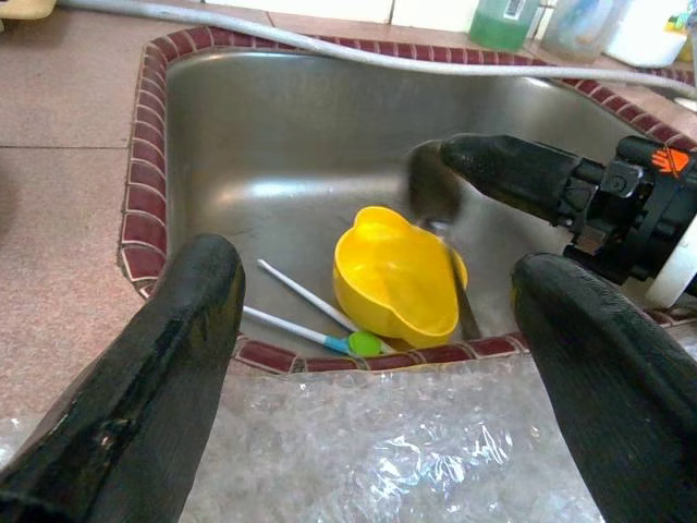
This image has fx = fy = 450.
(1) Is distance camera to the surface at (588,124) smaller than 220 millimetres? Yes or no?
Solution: No
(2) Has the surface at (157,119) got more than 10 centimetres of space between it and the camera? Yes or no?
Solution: Yes
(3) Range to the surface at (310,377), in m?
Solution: 0.115 metres
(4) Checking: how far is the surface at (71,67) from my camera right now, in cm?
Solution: 25.8 centimetres
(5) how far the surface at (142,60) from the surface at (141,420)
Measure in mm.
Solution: 294 millimetres
